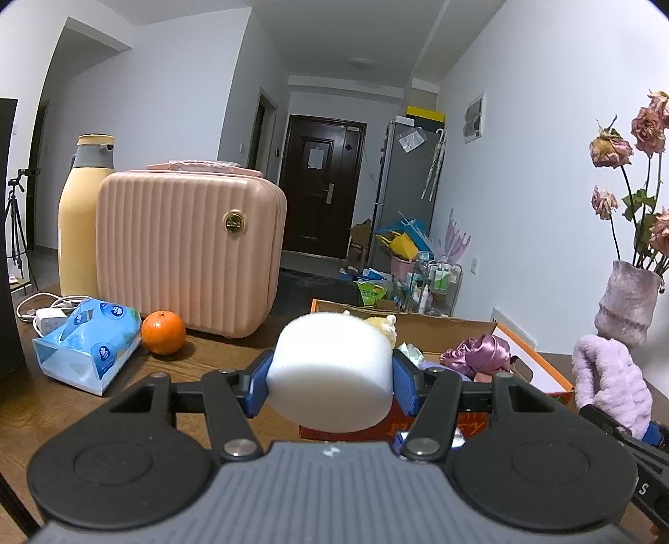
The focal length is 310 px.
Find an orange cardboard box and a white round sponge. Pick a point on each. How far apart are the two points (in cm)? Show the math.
Orange cardboard box: pixel (548, 379), depth: about 33.2 cm
White round sponge: pixel (333, 370), depth: about 11.6 cm
Offset in the image plane: about 30.5 cm
Depth offset = 33.2 - 11.6 = 21.6 cm
Total distance = sqrt(offset in the image plane^2 + depth offset^2) = sqrt(30.5^2 + 21.6^2) = 37.4 cm
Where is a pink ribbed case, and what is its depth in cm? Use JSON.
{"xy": [188, 251], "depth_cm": 39.8}
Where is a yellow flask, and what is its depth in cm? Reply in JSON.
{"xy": [82, 218], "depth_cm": 40.7}
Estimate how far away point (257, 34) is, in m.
2.35
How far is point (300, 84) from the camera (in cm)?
391.4
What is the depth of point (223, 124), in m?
2.31
